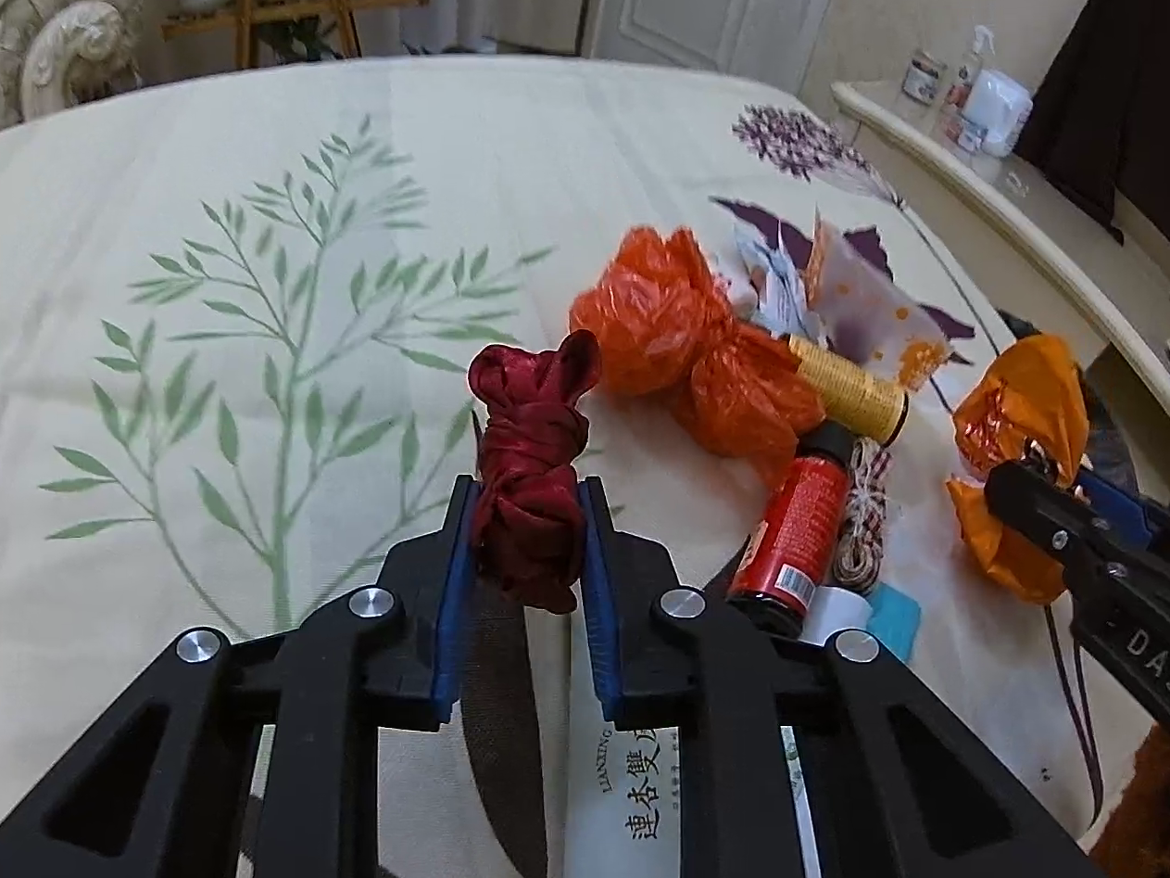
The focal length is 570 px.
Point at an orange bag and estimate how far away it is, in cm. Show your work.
Pixel: (660, 319)
Edges: (609, 264), (786, 472)
Apparent size = √((786 - 609)² + (472 - 264)²) = 273 px
Real size ≈ 8.0 cm
Distance from the camera = focal length · real size / apparent size = 570 · 8.0 / 273 = 16.7 cm
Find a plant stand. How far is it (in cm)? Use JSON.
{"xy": [341, 1], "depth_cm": 97.5}
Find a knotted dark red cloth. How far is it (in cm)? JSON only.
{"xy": [526, 519], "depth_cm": 10.4}
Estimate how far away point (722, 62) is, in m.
1.60
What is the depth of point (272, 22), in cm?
99.3
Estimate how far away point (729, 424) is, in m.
0.15
